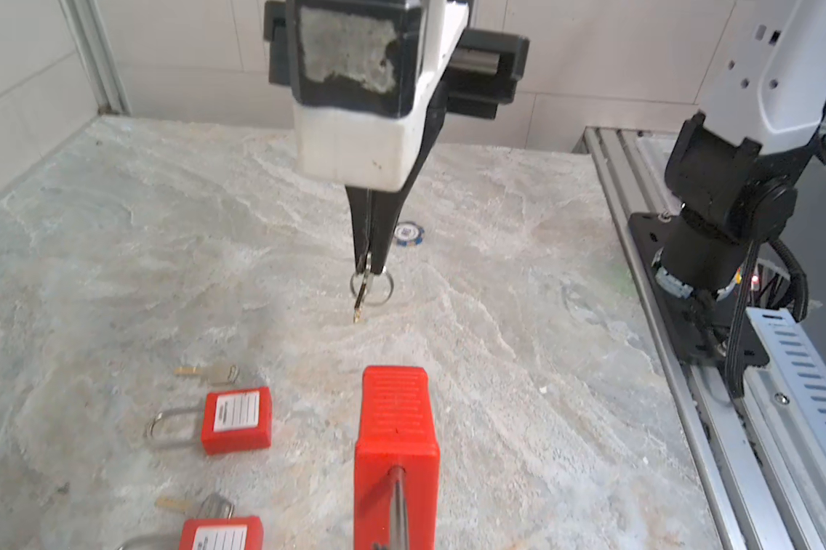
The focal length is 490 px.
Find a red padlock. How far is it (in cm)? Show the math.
Position in the image: (394, 421)
Edges: (354, 470), (438, 471)
Apparent size = √((438 - 354)² + (471 - 470)²) = 84 px
Physical size ≈ 2.0 cm
Depth = focal length · physical size / apparent size = 490 · 2.0 / 84 = 11.7 cm
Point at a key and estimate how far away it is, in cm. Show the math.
Position in the image: (219, 375)
Edges: (175, 374), (238, 374)
Apparent size = 238 - 175 = 63 px
Physical size ≈ 5.1 cm
Depth = focal length · physical size / apparent size = 490 · 5.1 / 63 = 39.7 cm
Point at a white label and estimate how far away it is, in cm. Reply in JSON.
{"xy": [219, 542], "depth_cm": 28.8}
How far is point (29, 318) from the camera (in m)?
0.440
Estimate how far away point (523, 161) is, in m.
0.648
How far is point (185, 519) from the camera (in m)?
0.317
